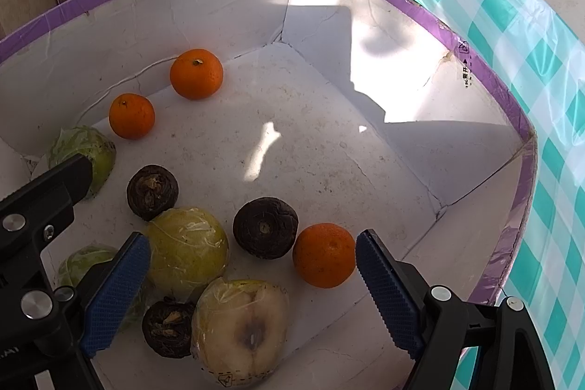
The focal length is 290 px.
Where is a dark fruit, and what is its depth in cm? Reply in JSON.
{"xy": [266, 223], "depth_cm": 17.6}
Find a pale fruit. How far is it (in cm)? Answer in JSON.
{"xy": [241, 319], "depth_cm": 12.9}
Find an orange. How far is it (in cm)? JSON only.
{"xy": [323, 248], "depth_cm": 16.0}
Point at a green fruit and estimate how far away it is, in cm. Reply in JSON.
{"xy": [188, 242], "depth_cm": 15.4}
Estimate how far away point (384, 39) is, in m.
0.200
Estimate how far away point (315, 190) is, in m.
0.214
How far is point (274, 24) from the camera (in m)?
0.269
